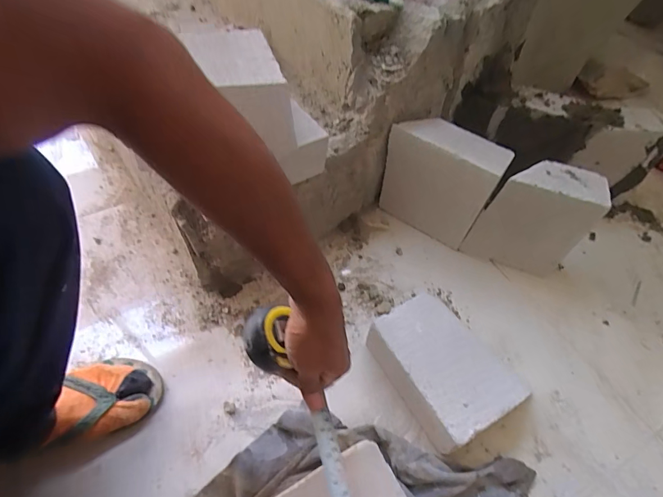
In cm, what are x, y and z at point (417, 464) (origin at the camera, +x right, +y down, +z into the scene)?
(11.1, 27.8, 50.1)

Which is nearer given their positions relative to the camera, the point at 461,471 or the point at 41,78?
the point at 41,78

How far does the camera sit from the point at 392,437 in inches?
20.37

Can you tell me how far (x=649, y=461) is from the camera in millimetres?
554

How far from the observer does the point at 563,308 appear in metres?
0.694

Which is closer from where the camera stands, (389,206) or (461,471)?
(461,471)

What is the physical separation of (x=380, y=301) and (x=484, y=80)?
496 millimetres

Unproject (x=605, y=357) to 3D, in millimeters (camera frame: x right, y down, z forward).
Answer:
(458, 181, 649)

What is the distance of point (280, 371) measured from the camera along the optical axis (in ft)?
1.405

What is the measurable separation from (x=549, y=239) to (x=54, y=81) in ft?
2.280

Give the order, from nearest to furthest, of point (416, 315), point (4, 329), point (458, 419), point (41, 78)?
point (41, 78)
point (4, 329)
point (458, 419)
point (416, 315)

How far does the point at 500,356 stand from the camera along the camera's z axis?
63.6cm

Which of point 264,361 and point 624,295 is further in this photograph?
point 624,295

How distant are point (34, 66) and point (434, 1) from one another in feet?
2.047

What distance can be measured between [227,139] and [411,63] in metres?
0.457

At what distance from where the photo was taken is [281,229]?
0.329 meters

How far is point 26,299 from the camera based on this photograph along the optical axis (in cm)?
28.6

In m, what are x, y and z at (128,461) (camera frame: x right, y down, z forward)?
(-0.265, 0.278, 0.508)

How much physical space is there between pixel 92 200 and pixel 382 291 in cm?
58.6

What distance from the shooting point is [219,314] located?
63.7 centimetres

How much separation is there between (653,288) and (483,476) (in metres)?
0.518

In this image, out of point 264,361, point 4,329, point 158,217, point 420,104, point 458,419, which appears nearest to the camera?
point 4,329

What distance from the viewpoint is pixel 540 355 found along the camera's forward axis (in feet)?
2.102
